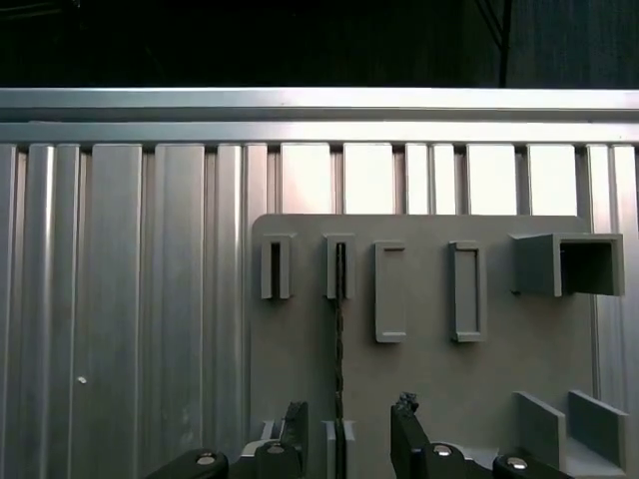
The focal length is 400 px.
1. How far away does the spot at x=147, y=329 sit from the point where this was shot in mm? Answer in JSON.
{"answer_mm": 241}
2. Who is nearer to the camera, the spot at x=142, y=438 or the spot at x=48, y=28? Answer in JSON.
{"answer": "spot at x=142, y=438"}
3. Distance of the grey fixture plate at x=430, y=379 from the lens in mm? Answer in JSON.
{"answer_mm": 239}
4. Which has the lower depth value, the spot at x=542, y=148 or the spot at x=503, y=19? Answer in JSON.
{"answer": "spot at x=542, y=148"}
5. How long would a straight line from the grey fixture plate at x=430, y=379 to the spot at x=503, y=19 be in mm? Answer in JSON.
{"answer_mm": 1016}
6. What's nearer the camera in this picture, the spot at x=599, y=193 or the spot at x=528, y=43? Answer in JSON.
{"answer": "spot at x=599, y=193"}
